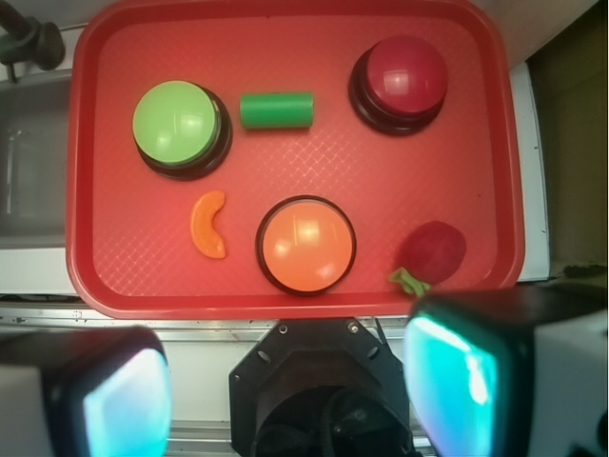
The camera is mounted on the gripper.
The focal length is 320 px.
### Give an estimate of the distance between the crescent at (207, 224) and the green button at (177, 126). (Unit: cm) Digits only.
8.5

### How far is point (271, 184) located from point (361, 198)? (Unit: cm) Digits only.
8.4

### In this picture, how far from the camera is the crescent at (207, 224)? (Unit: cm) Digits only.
27.4

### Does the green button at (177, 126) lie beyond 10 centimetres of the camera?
Yes.

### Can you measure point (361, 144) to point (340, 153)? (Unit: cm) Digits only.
2.2

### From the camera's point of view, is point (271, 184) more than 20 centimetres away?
Yes.

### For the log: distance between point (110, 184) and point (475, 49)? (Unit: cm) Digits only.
38.2

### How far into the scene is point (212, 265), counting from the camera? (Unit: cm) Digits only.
28.5

